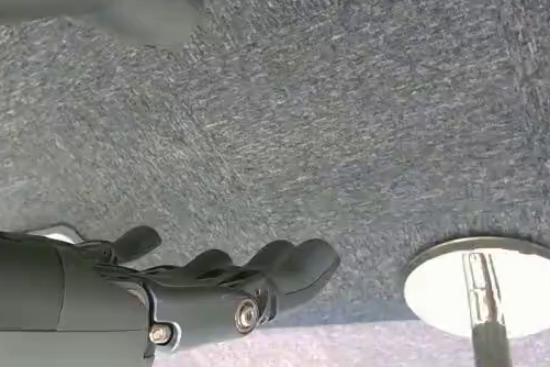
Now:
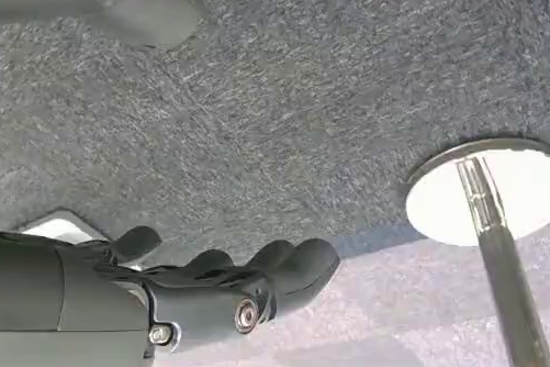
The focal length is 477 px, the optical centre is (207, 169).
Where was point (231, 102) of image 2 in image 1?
[249, 156]
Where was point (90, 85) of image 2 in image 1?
[115, 115]
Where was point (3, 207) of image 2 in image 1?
[7, 212]
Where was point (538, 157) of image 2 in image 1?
[544, 263]
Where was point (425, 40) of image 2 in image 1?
[450, 132]
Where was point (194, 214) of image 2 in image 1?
[193, 254]
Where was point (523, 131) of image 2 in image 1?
[533, 235]
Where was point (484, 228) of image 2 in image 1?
[480, 321]
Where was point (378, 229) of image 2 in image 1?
[372, 301]
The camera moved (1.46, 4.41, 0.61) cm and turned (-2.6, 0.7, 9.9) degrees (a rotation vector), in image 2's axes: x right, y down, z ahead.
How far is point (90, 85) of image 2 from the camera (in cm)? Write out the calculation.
Match in image 1: (115, 115)
Lens distortion: small
Without the rotation = (115, 115) rotated by (2.6, -0.7, -9.9) degrees = (99, 110)
Shift in y = 110 - 85 = 25 px
Pixels from centre = 110 - 169 = -59 px
Depth = (focal length * move down - pixels from centre * move ahead) / shift = (477 * 4.41 - (-59) * 0.61) / 25 = (2103.57 - (-35.99)) / 25 = 2139.56 / 25 = 85.6 cm
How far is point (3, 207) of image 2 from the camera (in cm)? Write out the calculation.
Match in image 1: (7, 212)
Lens distortion: small
Without the rotation = (7, 212) rotated by (2.6, -0.7, -9.9) degrees = (10, 225)
Shift in y = 225 - 207 = 18 px
Pixels from centre = 225 - 169 = 56 px
Depth = (focal length * move down - pixels from centre * move ahead) / shift = (477 * 4.41 - 56 * 0.61) / 18 = (2103.57 - 34.16) / 18 = 2069.41 / 18 = 115.0 cm
